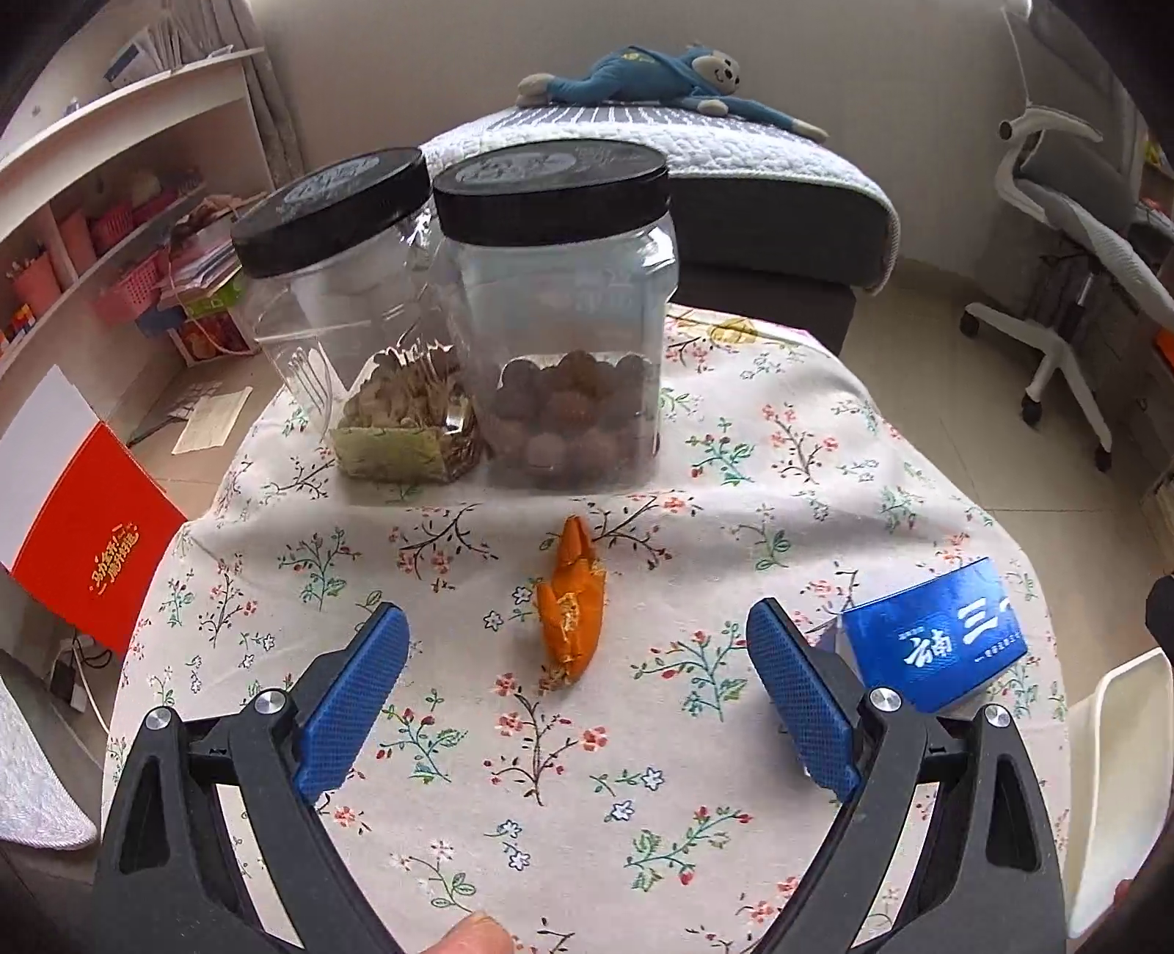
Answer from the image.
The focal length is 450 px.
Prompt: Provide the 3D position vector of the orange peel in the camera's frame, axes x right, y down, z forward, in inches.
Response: (-0.1, 1.9, 6.9)

